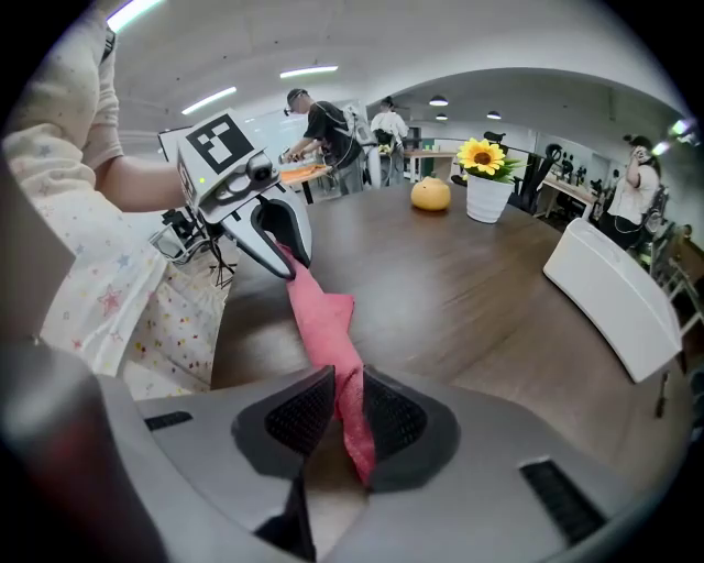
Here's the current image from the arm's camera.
**Question:** Tell me the distance between the camera and point 301,315. I need it in cm.
**Answer:** 15.8

**Question:** Give me the range from the camera to point 202,267. I need it in cm.
**Answer:** 199.8

**Question:** Report the depth value at point 311,217. I need it in cm.
**Answer:** 43.4

